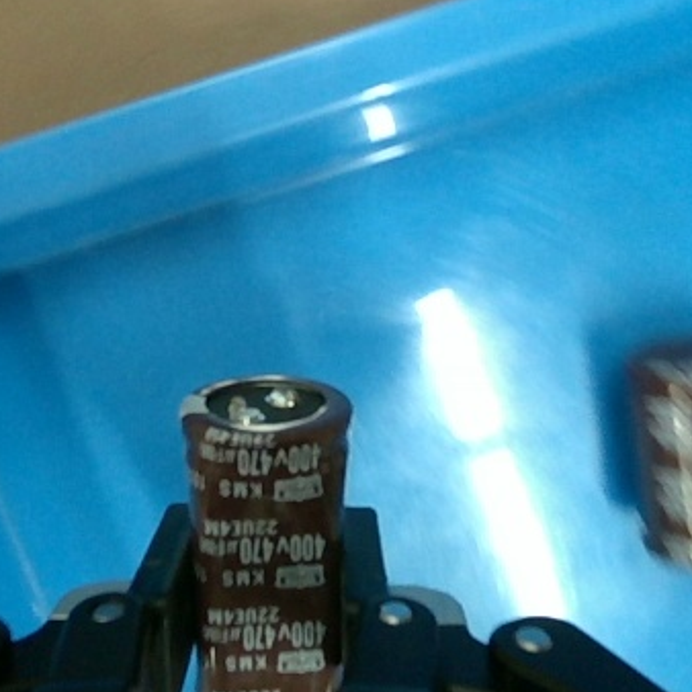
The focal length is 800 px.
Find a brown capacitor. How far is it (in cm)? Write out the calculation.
Location: (267, 549)
Opposite edges: (195, 566), (340, 566)
Span in the image = 340 - 195 = 145 px
Actual span ~ 2.4 cm
Depth = focal length * actual span / span in the image = 800 * 2.4 / 145 = 13.2 cm
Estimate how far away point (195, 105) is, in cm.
15.1
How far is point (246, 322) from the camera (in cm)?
18.7
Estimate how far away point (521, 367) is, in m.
0.19
